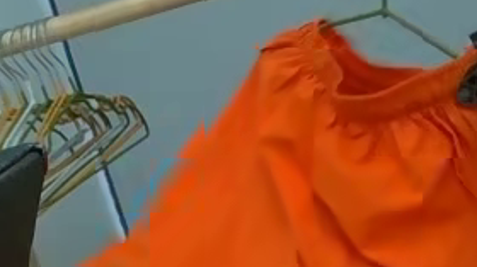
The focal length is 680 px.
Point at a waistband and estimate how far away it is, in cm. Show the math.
Position in the image: (350, 87)
Edge pixels: (310, 64), (456, 91)
Size in the image = √((456 - 310)² + (91 - 64)²) = 148 px
Real size ≈ 11.8 cm
Distance = focal length · real size / size in the image = 680 · 11.8 / 148 = 54.2 cm
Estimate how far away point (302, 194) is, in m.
0.53
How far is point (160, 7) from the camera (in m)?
0.72
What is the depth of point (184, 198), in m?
0.61
